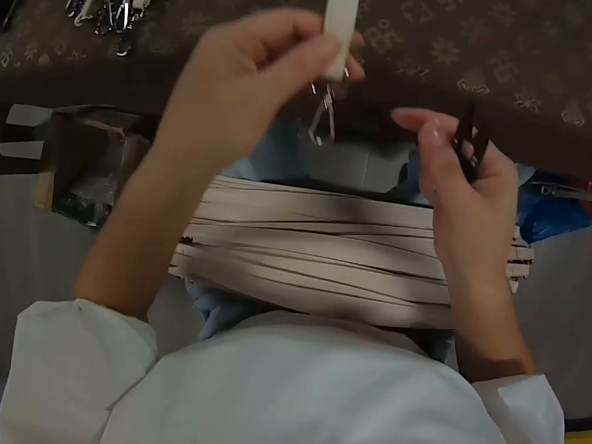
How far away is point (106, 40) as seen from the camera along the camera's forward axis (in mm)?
249

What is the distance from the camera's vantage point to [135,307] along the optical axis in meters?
0.278

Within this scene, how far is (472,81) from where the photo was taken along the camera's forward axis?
22.4 centimetres

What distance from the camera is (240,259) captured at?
0.383 m

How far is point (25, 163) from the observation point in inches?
32.09

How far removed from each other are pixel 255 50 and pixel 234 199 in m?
0.261

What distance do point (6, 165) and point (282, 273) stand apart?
88.2 cm

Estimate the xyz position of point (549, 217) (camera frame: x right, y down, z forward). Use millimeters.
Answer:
(728, -17, 856)

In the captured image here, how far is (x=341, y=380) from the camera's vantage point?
0.729ft

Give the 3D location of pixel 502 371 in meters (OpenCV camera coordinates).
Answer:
(0.178, 0.127, 0.255)

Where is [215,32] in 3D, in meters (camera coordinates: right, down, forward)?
(-0.040, -0.096, 0.162)

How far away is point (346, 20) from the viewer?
0.559ft

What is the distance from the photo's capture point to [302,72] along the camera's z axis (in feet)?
0.565

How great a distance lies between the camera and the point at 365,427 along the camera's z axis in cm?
19.9
